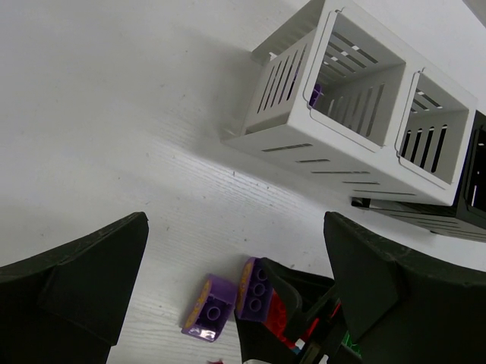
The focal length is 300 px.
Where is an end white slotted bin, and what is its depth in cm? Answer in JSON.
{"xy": [383, 133], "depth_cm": 23.2}
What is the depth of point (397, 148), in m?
0.234
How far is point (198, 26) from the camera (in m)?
0.298
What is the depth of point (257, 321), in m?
0.302
